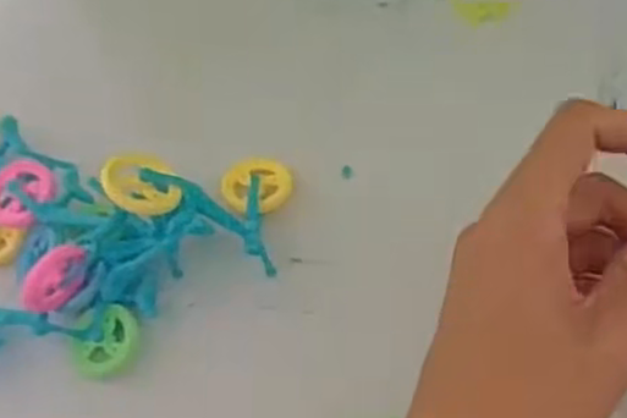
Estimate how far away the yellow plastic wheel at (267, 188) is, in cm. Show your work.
Endpoints: (219, 186), (293, 186)
Actual size ~ 3.1 cm
Apparent size = 293 - 219 = 74 px
Focal length ~ 870 px
Depth = focal length * actual size / apparent size = 870 * 3.1 / 74 = 36.4 cm
